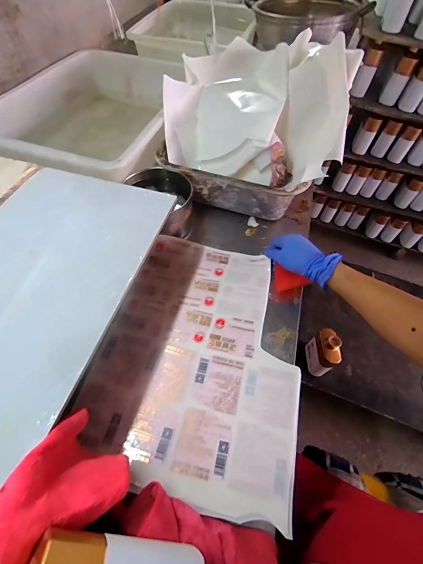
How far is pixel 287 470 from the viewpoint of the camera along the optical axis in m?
0.348

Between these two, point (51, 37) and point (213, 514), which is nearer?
point (213, 514)

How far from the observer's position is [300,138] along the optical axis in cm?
56.5

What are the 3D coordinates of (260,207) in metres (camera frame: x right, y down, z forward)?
(0.098, -0.150, 0.562)

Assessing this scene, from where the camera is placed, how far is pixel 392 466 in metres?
0.909

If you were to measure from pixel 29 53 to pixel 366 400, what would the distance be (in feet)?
4.327

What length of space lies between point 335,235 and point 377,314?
109.5 cm

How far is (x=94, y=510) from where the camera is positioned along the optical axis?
0.825ft

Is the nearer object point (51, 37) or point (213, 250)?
point (213, 250)

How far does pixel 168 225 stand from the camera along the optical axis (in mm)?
523

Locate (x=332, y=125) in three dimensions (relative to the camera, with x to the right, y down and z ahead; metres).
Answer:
(0.231, -0.297, 0.532)

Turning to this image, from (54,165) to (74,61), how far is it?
45.5 cm

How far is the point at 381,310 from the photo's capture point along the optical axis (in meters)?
0.376

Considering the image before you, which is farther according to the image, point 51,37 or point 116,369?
point 51,37

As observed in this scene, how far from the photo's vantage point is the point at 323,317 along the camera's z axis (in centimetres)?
100.1

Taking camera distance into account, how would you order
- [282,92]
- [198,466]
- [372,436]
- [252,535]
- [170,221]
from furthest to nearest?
[372,436] → [282,92] → [170,221] → [198,466] → [252,535]

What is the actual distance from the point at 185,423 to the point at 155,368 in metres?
0.090

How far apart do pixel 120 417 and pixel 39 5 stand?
0.902 meters

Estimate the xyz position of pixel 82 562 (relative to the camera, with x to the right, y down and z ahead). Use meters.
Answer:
(-0.095, 0.206, 0.206)

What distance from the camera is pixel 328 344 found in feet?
2.760

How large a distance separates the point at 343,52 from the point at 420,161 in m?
0.740

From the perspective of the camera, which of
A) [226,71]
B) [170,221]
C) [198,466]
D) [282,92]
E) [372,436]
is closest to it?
[198,466]

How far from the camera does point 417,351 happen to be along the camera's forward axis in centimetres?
35.3
